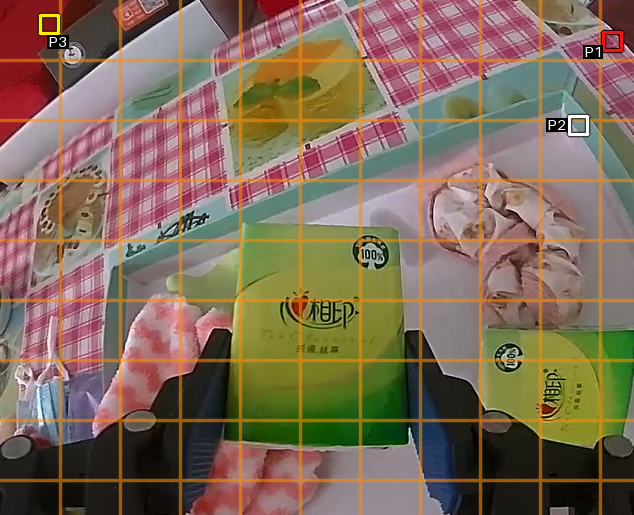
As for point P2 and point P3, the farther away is point P3.
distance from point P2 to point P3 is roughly 59 centimeters
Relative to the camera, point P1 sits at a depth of 21 centimeters.
